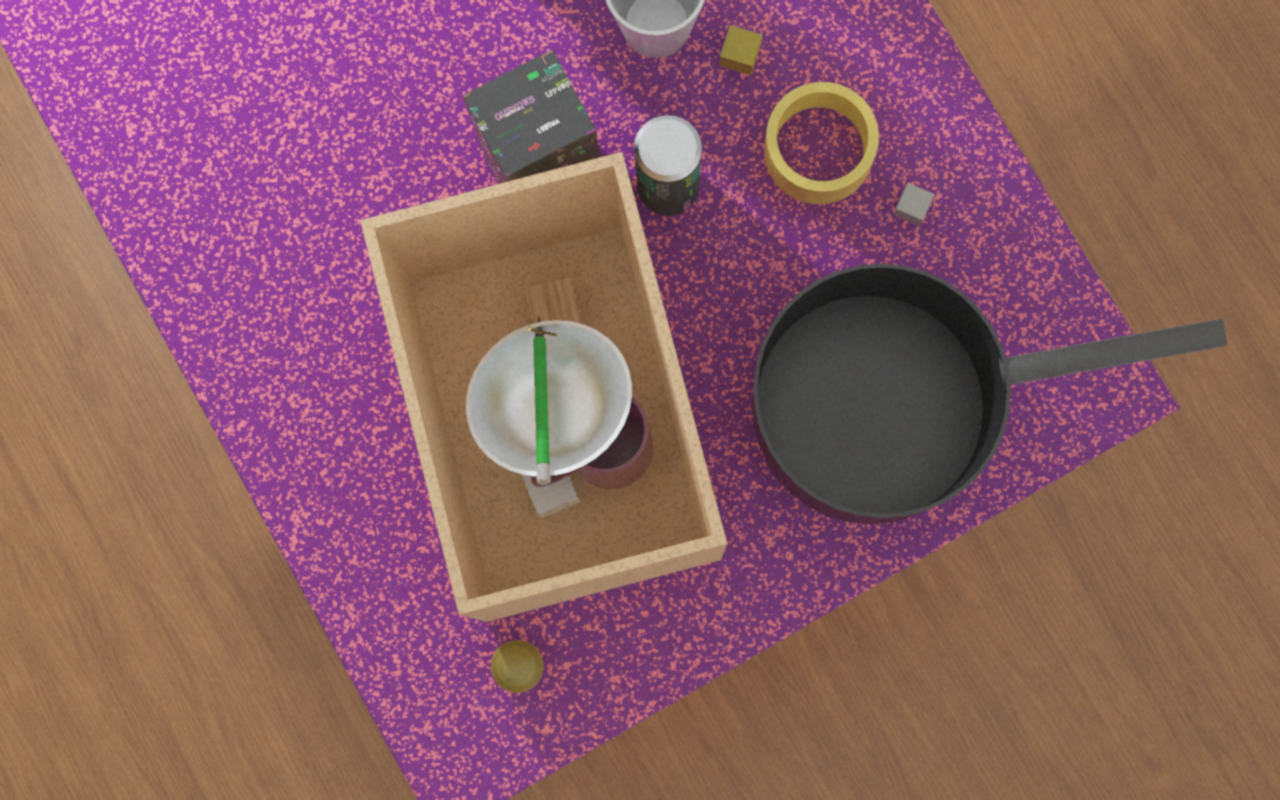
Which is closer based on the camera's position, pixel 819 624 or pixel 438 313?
pixel 438 313

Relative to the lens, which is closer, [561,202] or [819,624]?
[561,202]

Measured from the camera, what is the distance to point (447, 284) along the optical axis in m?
1.769

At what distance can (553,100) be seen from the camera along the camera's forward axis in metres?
1.586

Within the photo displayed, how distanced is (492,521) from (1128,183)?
1.127 m

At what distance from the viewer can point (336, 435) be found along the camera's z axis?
175.8 centimetres

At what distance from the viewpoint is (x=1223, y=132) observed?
2544 millimetres

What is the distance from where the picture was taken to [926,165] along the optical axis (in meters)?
1.778

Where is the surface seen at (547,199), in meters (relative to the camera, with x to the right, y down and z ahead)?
(-0.071, -0.153, 1.607)

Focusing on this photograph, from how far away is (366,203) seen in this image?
1783mm

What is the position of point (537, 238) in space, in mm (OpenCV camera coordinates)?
(-84, -133, 1731)

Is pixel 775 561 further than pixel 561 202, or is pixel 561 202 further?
pixel 775 561

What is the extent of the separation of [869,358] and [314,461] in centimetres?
47.1

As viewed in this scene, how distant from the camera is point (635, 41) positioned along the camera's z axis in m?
1.742

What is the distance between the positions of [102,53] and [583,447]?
1.848 feet

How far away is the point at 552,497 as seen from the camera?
5.606 ft

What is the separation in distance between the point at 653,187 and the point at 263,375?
36.9cm
